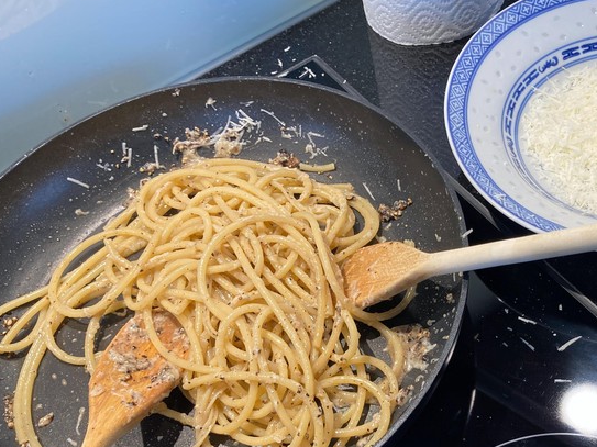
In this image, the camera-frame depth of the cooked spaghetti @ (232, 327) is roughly 479 mm.
